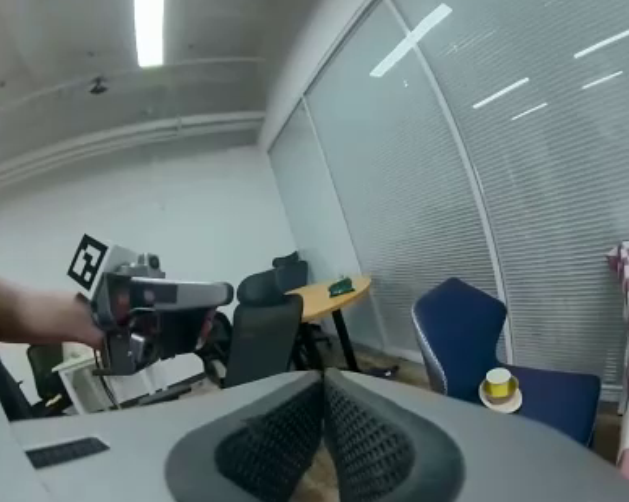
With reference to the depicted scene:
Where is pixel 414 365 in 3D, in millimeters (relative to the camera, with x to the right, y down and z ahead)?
(786, 910, 1765)

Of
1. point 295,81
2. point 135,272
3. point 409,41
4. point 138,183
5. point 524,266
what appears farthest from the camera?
point 138,183

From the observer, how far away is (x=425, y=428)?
60mm

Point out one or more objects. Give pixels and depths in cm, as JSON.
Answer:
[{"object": "cup", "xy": [500, 389], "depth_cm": 60.9}]

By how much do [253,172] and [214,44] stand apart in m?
1.701

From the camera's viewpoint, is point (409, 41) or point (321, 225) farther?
point (321, 225)

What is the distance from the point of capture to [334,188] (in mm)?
2114

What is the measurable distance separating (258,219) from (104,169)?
209.4 centimetres

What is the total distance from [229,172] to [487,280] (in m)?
3.002

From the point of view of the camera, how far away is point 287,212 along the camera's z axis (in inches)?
121.89

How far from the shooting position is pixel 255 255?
3010mm

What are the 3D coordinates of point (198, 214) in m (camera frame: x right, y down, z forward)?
(-1.413, -0.443, 2.833)

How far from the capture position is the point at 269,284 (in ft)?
3.859

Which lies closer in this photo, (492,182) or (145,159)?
(492,182)

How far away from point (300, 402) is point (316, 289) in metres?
1.891

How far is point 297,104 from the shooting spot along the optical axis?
7.224 feet

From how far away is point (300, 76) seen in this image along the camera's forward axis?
202.6 centimetres

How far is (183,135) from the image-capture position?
101.35 inches
